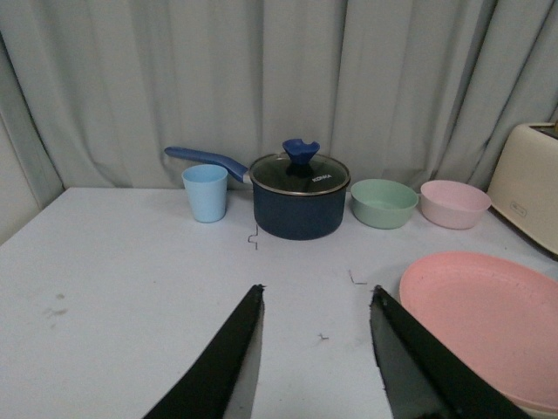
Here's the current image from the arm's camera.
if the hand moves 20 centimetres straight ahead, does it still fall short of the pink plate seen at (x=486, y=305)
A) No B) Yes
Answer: B
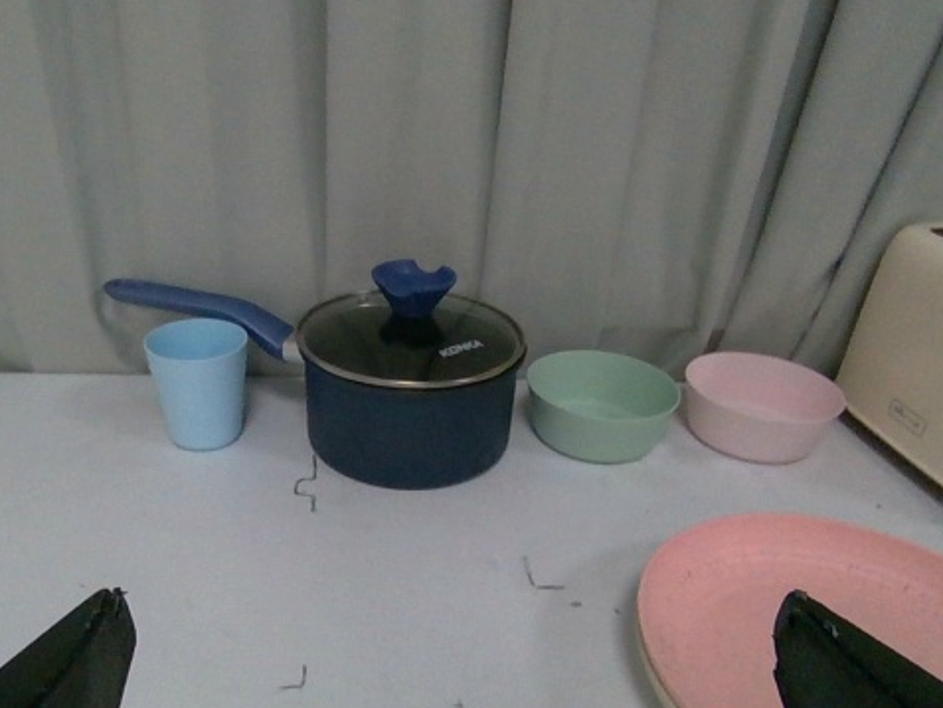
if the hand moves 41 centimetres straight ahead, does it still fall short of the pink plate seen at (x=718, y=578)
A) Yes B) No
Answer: B
